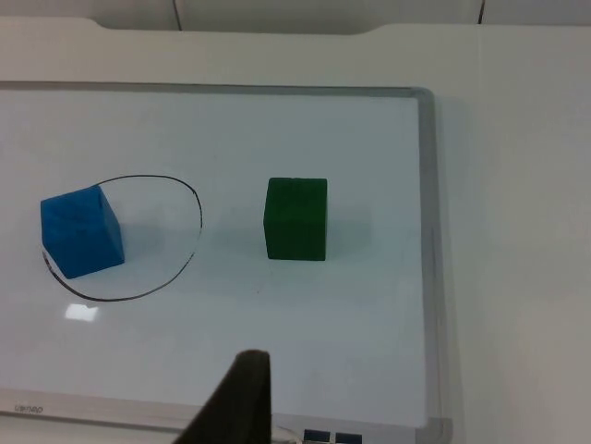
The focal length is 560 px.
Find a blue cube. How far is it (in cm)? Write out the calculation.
Position in the image: (80, 233)
Edge pixels: (69, 192), (91, 272)
Apparent size = √((91 − 69)² + (272 − 192)²) = 83 px
Actual size ≈ 6.7 cm
Distance = focal length × actual size / apparent size = 560 × 6.7 / 83 = 45.2 cm
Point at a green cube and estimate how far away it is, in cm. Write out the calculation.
Position in the image: (294, 222)
Edge pixels: (294, 259), (296, 178)
Apparent size = √((296 − 294)² + (259 − 178)²) = 81 px
Actual size ≈ 6.6 cm
Distance = focal length × actual size / apparent size = 560 × 6.6 / 81 = 45.6 cm
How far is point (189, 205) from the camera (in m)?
0.52
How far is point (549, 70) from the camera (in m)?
0.61
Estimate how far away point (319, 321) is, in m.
0.43
